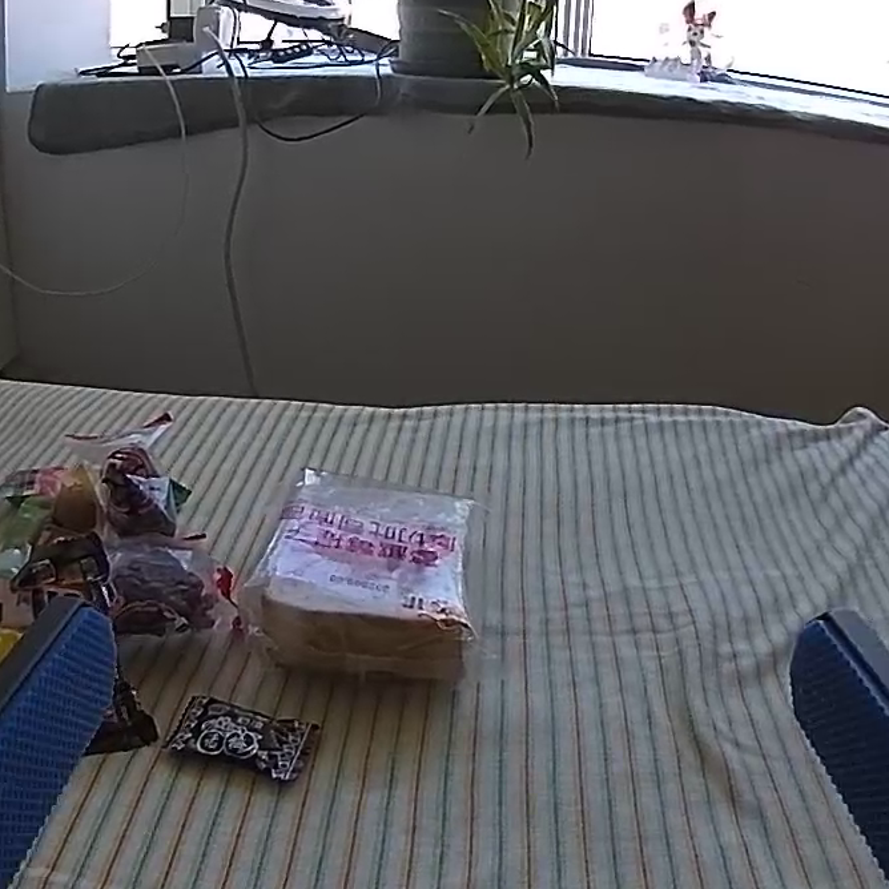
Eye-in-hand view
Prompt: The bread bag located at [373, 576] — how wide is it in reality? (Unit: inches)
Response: 3.1in

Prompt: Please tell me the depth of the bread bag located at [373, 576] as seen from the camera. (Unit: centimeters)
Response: 29.6cm

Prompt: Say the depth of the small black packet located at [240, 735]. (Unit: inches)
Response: 10.1in

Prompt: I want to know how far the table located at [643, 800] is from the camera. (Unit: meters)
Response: 0.244m

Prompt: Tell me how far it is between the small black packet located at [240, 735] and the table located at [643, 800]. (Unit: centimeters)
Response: 13.9cm

